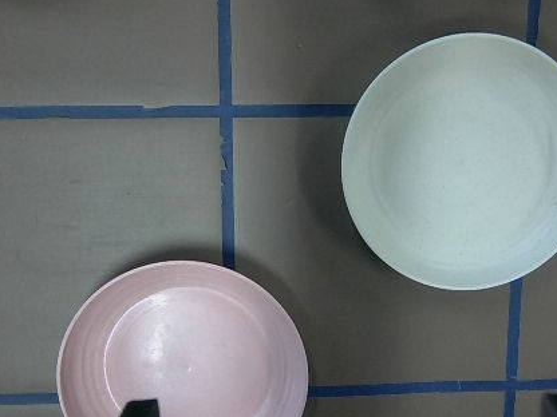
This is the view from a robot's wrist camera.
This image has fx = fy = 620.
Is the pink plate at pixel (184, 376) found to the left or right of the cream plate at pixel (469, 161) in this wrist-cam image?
left
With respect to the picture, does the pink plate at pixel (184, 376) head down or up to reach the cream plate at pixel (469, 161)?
up
